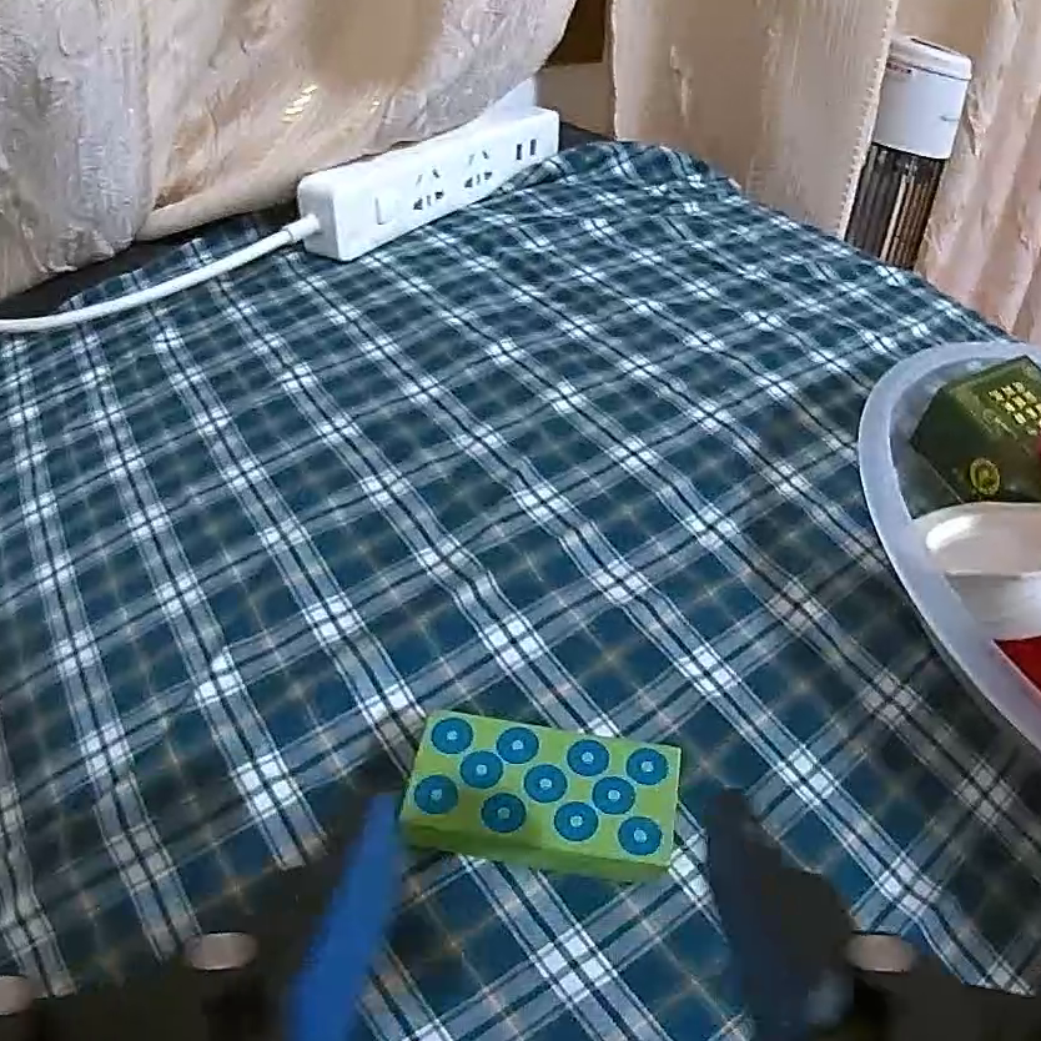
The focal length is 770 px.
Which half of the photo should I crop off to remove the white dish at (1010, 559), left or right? right
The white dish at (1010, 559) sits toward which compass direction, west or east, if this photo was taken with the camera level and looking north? east
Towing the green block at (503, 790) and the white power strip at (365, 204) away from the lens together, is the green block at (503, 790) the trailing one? yes
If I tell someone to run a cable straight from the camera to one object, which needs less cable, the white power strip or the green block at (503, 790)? the green block
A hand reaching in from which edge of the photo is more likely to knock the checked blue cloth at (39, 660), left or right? left
